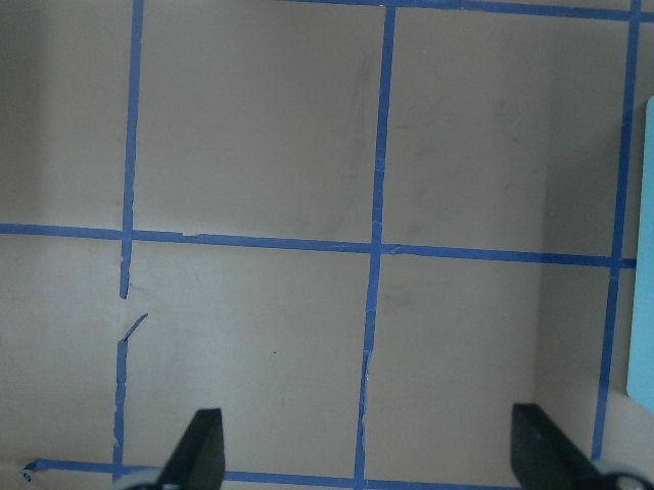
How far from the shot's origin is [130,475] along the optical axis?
48.3 cm

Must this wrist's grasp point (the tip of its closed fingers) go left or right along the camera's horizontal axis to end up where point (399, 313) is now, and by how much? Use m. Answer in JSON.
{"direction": "right", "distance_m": 0.058}

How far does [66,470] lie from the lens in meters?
0.483

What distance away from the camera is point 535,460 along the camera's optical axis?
12.7 centimetres

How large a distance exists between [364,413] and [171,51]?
0.405 metres

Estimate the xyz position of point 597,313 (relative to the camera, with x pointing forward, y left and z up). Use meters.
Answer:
(0.472, -0.267, -0.069)

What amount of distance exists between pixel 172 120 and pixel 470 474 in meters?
0.462

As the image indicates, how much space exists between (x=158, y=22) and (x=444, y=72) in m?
0.280

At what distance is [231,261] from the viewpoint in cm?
47.1

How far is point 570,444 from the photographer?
0.118 metres

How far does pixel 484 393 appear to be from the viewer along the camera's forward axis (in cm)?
47.7

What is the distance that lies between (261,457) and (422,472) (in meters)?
0.164

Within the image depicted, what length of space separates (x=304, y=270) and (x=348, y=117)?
15.5 cm

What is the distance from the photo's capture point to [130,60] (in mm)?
461

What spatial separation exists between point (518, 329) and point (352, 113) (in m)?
0.269

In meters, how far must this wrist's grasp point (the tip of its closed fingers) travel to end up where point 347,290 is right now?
0.312

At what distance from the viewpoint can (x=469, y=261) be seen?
1.541 ft

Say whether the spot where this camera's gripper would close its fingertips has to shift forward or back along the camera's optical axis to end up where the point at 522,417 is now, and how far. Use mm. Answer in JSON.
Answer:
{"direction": "back", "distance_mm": 24}

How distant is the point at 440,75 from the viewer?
1.508 feet

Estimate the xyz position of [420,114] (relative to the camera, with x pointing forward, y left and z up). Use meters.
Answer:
(0.462, -0.089, 0.127)

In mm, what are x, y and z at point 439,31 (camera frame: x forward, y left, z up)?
(457, -107, 206)

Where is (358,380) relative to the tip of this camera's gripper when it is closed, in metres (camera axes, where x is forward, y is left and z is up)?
(0.317, -0.017, -0.078)
